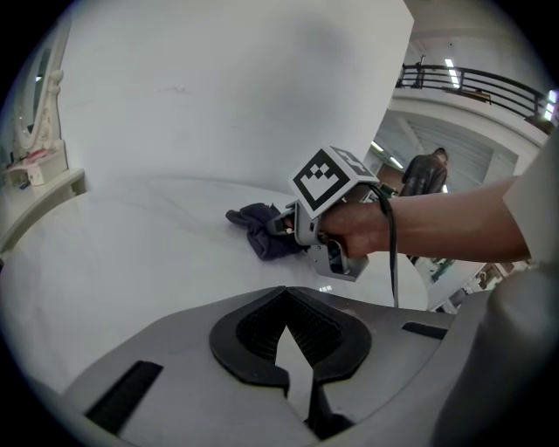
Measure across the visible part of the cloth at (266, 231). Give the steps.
Actual size ≈ 12.3 cm
Edges: (246, 206), (286, 256)
Size in the image = √((286 - 246)² + (256 - 206)²) = 64 px
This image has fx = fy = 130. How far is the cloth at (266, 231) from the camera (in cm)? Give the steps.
Distance from the camera = focal length × actual size / size in the image = 130 × 12.3 / 64 = 25.0 cm
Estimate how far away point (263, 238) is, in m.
0.234
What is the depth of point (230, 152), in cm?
38.8
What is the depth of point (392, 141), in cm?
303.6
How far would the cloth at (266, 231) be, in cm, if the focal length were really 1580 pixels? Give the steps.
Distance from the camera = focal length × actual size / size in the image = 1580 × 12.3 / 64 = 303.7 cm
